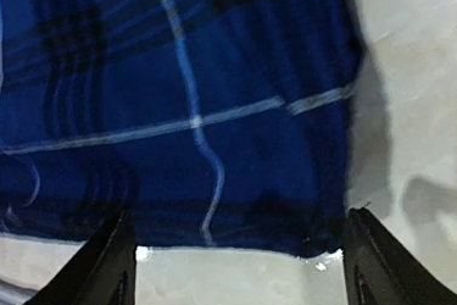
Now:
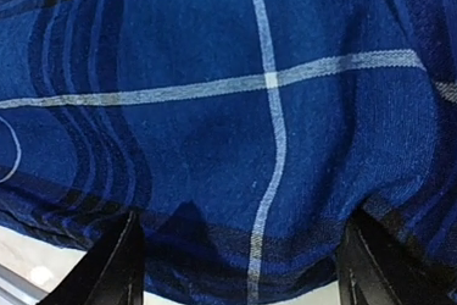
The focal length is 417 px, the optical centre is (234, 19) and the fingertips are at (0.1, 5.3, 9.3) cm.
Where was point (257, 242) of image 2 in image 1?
[213, 209]
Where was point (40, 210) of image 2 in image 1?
[64, 217]
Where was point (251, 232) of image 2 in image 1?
[210, 204]
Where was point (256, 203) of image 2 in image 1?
[209, 190]
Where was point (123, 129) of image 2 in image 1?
[113, 157]
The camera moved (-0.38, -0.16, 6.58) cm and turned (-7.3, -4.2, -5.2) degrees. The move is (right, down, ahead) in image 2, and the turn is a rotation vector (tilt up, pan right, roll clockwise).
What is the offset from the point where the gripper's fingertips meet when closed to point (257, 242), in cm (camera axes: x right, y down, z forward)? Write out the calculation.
Match in image 1: (213, 209)
Lens distortion: large, but it has little effect on this depth
Without the rotation = (213, 209) rotated by (7.3, 4.2, 5.2) degrees = (230, 147)
Parallax in y = 147 - 242 = -95 px
Pixels from centre = 147 - 19 = 128 px
Depth = (focal length · move down - pixels from centre · move ahead) / parallax = (417 · (-0.16) - 128 · 6.58) / (-95) = (-66.72 - 842.24) / (-95) = -908.96 / (-95) = 9.6 cm
Right of the camera ≈ 0.6 cm
Down from the camera ≈ 5.7 cm
From the fingertips = (right, down, depth) - fingertips = (0.6, 5.7, 9.6) - (0.1, 5.3, 9.3) = (0.5, 0.4, 0.3) cm
Would closing now pinch that exact spot? yes
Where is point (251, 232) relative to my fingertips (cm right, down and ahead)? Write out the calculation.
Match in image 1: (210, 204)
Lens distortion: large, but it has little effect on this depth
Without the rotation = (210, 204) rotated by (7.3, 4.2, 5.2) degrees = (227, 142)
Parallax in y = 142 - 232 = -90 px
Pixels from centre = 142 - 19 = 123 px
Depth = (focal length · move down - pixels from centre · move ahead) / parallax = (417 · (-0.16) - 123 · 6.58) / (-90) = (-66.72 - 809.34) / (-90) = -876.06 / (-90) = 9.7 cm
Right of the camera ≈ 0.4 cm
Down from the camera ≈ 5.5 cm
From the fingertips = (right, down, depth) - fingertips = (0.4, 5.5, 9.7) - (0.1, 5.3, 9.3) = (0.3, 0.2, 0.4) cm
Would closing now pinch that exact spot? yes
